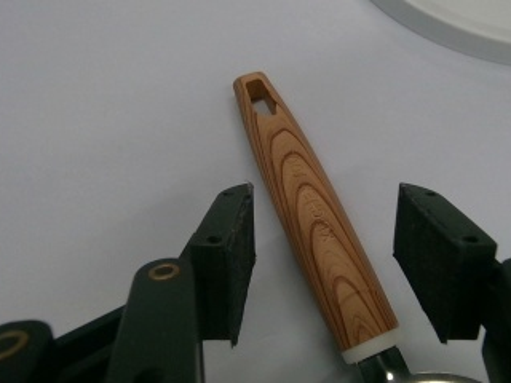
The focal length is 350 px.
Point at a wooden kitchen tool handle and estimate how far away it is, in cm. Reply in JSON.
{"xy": [358, 315], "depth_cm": 10.1}
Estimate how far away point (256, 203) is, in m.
0.139
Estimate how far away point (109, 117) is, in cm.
15.5
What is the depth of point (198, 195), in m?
0.140
